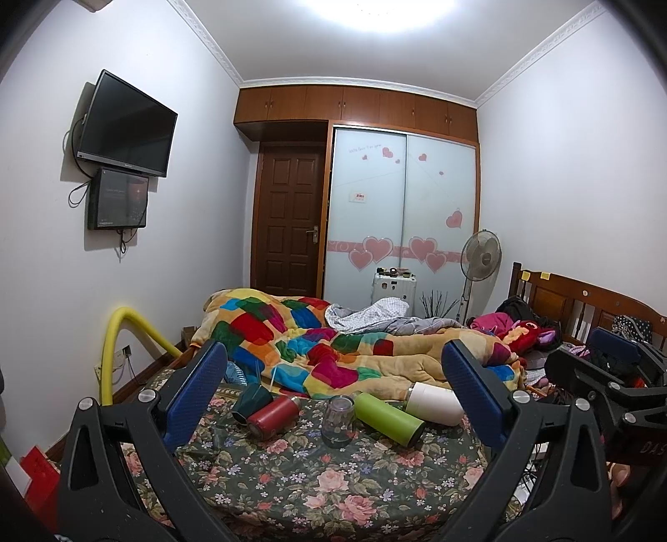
Pick the nearer of point (357, 271) and the dark teal cup located at (251, 397).
A) point (357, 271) B) the dark teal cup located at (251, 397)
Answer: B) the dark teal cup located at (251, 397)
Which is nearer in depth, the floral bedspread located at (316, 483) or the green bottle located at (389, 418)?
A) the floral bedspread B) the green bottle
Answer: A) the floral bedspread
the depth at the red bottle located at (273, 416)?
A) 44.9 cm B) 22.5 cm
Answer: A) 44.9 cm
How far does the white bottle located at (435, 403) lie from the point of view of this shot?
A) 47.2 cm B) 18.8 cm C) 74.7 cm D) 29.8 cm
Answer: A) 47.2 cm
Distance of point (342, 289) from the lens?
A) 538.2 cm B) 248.5 cm
Answer: B) 248.5 cm
What is the depth value of point (515, 164)?
A) 339.9 cm B) 73.5 cm C) 158.0 cm
Answer: C) 158.0 cm
Depth estimate for point (451, 304), please.
A) 781.3 cm B) 240.1 cm C) 133.1 cm D) 433.1 cm
Answer: B) 240.1 cm
What's the depth of point (393, 130) in this frame?
A) 502.8 cm B) 333.8 cm C) 221.6 cm
Answer: C) 221.6 cm
